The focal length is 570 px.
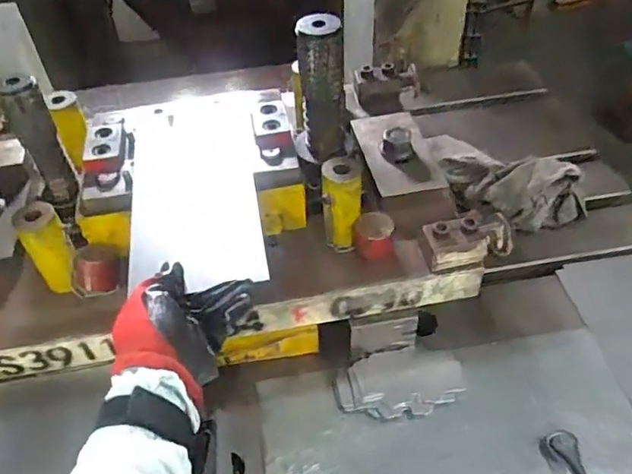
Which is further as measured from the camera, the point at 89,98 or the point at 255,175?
the point at 89,98

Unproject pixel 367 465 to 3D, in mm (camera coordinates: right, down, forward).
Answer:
(53, 237, 592)

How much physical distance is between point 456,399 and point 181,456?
0.359 metres

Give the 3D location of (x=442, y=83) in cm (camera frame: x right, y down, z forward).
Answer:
(27.5, -33.3, 124.2)

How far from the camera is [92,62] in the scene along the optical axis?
7.231 ft

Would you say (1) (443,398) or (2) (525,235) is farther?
(2) (525,235)

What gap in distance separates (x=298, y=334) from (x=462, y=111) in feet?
1.753

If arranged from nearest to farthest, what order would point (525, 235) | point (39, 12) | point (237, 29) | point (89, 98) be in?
point (525, 235) < point (89, 98) < point (39, 12) < point (237, 29)

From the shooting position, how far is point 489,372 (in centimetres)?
63.9

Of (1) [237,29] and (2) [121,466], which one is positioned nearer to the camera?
(2) [121,466]

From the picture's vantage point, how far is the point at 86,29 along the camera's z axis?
7.005 ft

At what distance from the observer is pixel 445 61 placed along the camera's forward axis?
3.649 feet

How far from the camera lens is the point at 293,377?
0.675m

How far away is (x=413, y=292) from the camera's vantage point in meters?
0.609

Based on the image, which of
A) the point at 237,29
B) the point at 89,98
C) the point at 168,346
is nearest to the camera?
the point at 168,346

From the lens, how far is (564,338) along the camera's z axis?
2.178 feet

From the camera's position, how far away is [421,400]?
0.622m

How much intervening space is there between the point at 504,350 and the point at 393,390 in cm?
14.0

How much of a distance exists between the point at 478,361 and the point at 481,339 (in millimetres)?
44

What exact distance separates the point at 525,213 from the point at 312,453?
1.442ft

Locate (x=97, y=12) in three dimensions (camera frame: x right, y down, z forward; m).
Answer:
(-0.813, -0.836, 2.126)

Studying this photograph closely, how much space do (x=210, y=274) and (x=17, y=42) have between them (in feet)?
2.919

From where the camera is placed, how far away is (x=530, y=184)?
79.0cm
